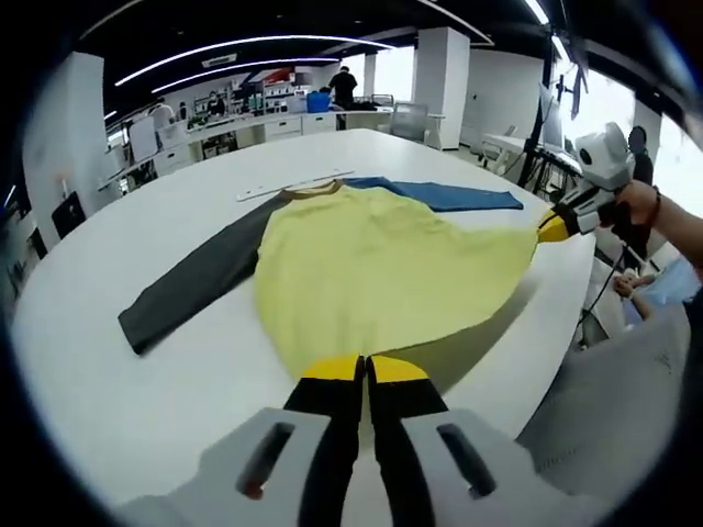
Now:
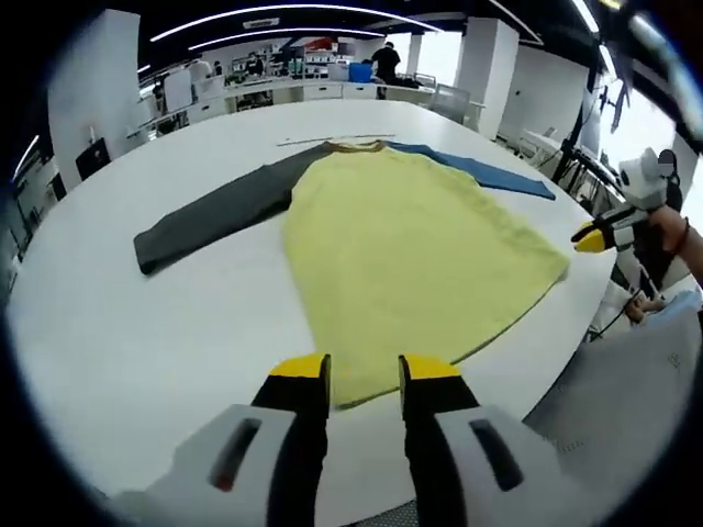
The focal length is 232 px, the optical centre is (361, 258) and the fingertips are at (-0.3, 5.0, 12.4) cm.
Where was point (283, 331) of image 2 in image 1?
[265, 382]
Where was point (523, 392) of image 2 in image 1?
[511, 413]
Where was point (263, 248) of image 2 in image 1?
[239, 313]
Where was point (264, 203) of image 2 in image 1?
[234, 267]
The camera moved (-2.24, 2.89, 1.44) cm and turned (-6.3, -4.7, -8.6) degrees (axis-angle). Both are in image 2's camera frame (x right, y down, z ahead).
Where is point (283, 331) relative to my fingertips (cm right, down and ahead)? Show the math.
In image 1: (265, 382)
Lens distortion: too large to triangulate
Depth by eye ~ 17.2 cm
Right of the camera ~ -6.2 cm
Down from the camera ~ 5.8 cm
Offset = (right, down, depth) - fingertips = (-6.2, 5.8, 17.2) - (-0.3, 5.0, 12.4) = (-5.9, 0.8, 4.8) cm
If I closed now, would that point be between the fingertips? no
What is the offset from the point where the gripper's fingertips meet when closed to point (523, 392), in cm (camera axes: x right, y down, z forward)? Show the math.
In image 1: (511, 413)
Lens distortion: too large to triangulate
Depth by eye ~ 13.9 cm
Right of the camera ~ 14.0 cm
Down from the camera ~ 11.7 cm
Offset = (right, down, depth) - fingertips = (14.0, 11.7, 13.9) - (-0.3, 5.0, 12.4) = (14.3, 6.7, 1.5) cm
If I closed now, would that point be between the fingertips? no
